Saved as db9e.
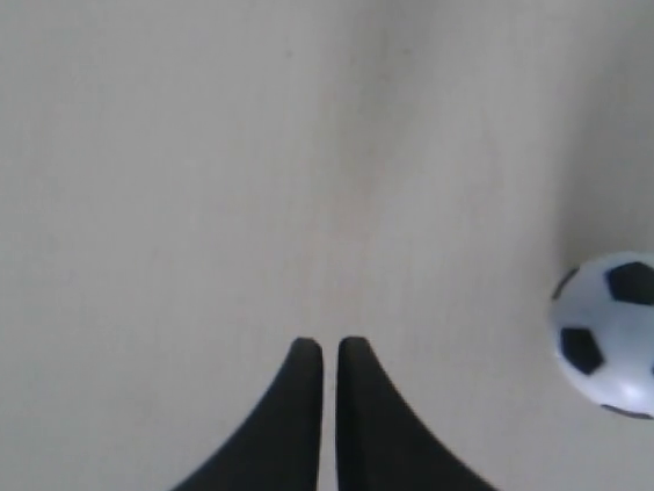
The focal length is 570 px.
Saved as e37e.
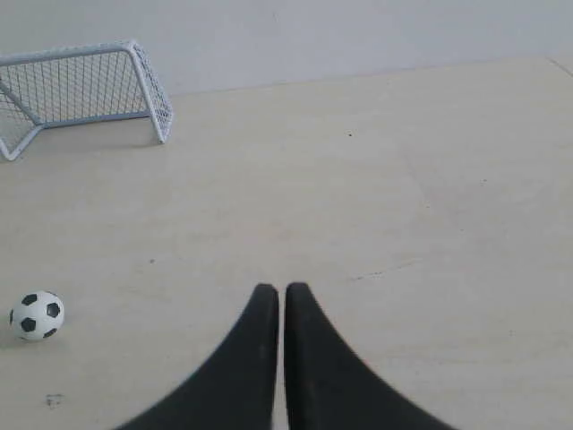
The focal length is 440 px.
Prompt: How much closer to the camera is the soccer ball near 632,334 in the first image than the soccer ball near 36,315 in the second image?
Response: 20.2 cm

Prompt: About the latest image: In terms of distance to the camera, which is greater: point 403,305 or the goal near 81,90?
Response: The goal near 81,90

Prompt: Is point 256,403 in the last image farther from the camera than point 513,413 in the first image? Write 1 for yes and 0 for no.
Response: 0

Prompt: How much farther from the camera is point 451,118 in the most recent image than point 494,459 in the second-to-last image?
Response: 37.4 cm

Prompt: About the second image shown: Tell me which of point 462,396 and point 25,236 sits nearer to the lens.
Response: Point 462,396

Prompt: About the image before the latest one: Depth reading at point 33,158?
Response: 13.9 cm

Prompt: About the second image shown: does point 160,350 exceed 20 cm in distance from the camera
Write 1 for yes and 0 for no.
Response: 1

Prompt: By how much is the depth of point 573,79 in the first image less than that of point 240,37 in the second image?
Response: 49.4 cm

